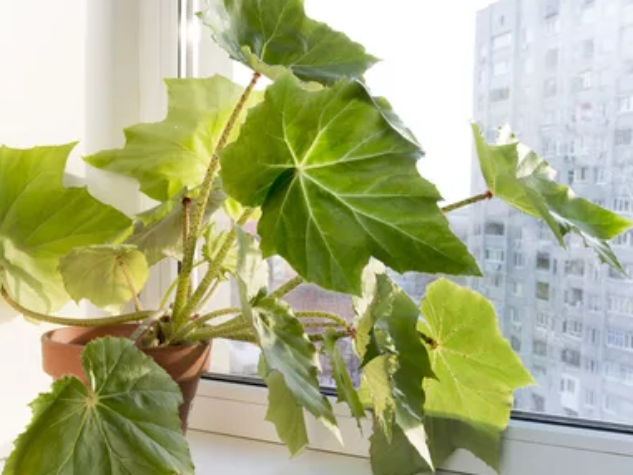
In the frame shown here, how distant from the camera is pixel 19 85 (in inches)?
36.6

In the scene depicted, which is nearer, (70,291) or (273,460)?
(70,291)

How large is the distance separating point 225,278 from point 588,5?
57cm

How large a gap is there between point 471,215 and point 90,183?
550 millimetres

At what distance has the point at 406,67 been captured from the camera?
102 cm

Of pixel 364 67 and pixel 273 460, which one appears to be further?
pixel 273 460

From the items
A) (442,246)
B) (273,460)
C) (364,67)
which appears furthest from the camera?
(273,460)

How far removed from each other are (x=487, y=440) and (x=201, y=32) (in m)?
0.77

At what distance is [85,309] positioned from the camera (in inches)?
41.6

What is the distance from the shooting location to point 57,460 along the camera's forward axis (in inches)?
23.1

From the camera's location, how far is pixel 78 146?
1.02m

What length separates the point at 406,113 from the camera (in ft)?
3.36

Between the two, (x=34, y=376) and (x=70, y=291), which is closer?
(x=70, y=291)

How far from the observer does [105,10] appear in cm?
108

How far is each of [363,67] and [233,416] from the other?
0.58 m

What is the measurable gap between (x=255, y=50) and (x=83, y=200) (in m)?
0.30

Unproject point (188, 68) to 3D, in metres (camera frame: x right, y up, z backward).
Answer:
(-0.21, 0.27, -1.16)

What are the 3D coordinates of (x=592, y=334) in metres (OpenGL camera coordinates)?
(0.36, -0.13, -0.90)

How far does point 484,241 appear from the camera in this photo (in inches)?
38.1

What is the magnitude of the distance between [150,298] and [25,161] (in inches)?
14.7

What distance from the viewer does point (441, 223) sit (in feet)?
1.99

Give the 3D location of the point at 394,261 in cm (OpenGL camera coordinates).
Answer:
(7, -2, -62)

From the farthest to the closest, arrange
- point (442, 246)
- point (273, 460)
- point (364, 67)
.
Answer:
point (273, 460)
point (364, 67)
point (442, 246)
